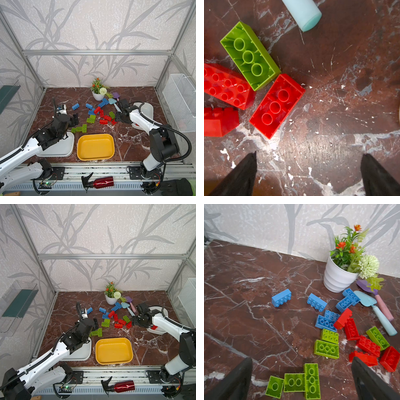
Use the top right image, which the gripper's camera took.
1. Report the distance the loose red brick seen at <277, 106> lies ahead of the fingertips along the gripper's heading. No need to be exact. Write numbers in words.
seven centimetres
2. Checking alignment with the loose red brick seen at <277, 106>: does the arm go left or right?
left
